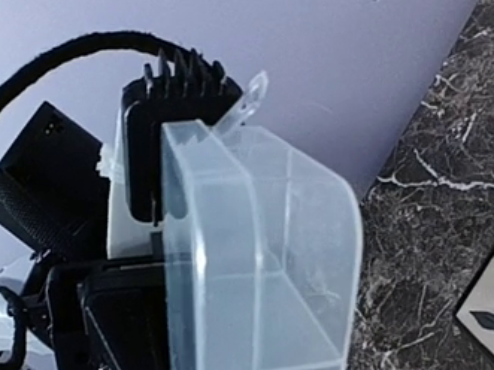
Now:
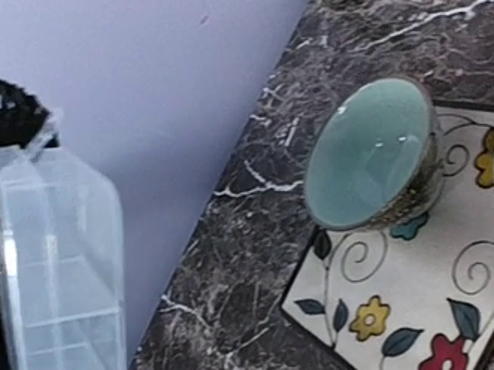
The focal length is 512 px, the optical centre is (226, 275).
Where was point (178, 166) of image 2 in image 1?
[341, 146]
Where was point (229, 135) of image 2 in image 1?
[395, 118]
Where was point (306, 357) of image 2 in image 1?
out of view
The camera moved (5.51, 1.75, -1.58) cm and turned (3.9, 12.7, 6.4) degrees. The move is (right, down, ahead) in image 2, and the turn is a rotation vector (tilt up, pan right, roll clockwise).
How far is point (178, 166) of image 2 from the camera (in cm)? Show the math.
Match in image 1: (341, 146)
Lens distortion: too large to triangulate
Depth by eye ≈ 71.6 cm
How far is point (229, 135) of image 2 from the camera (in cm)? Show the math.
Match in image 1: (395, 118)
Lens distortion: too large to triangulate
Depth by eye ≈ 73.2 cm
